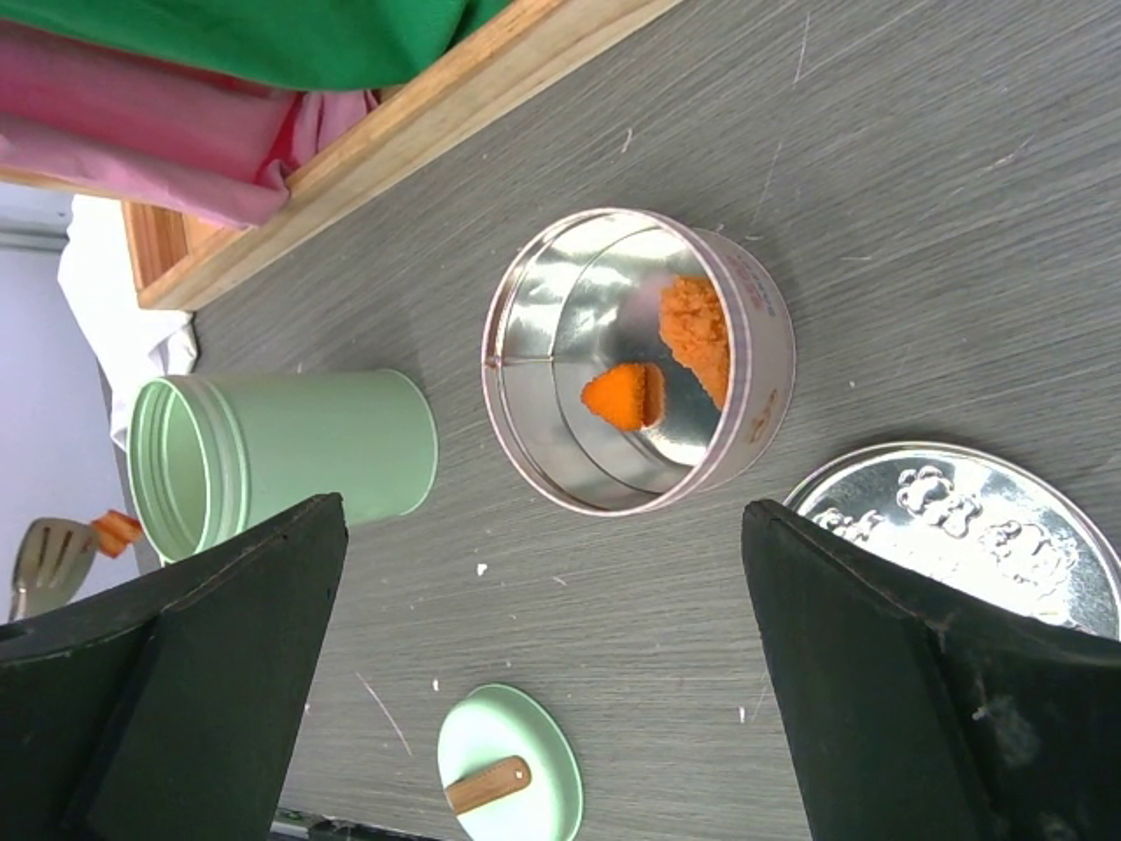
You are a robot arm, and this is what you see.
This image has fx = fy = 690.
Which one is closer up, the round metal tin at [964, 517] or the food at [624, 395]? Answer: round metal tin
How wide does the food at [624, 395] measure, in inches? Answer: 1.6
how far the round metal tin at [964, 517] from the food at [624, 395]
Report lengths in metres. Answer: 0.156
